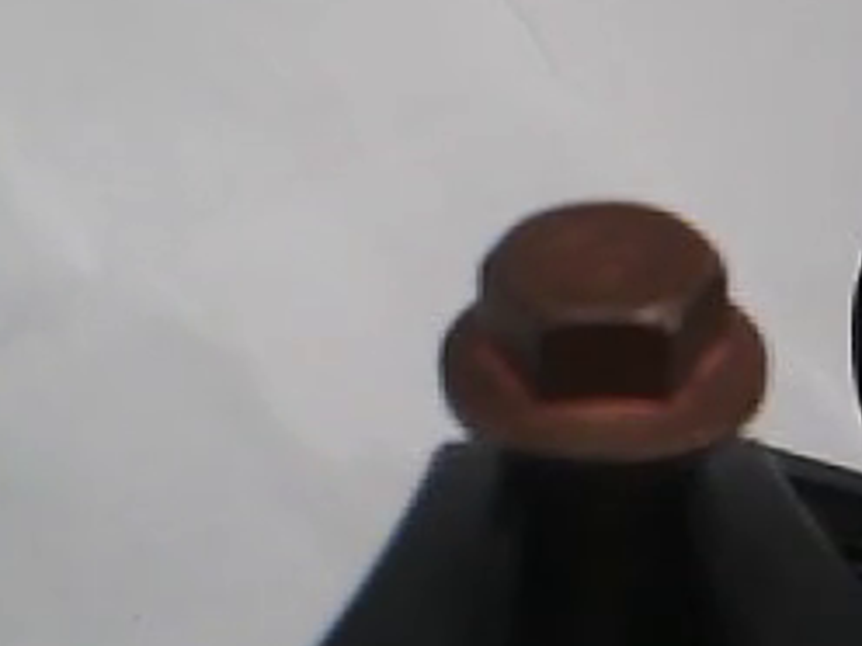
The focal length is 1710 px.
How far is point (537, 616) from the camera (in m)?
0.099
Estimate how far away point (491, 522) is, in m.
0.101
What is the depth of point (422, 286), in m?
0.573
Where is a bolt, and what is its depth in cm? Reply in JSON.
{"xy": [606, 345], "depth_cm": 9.9}
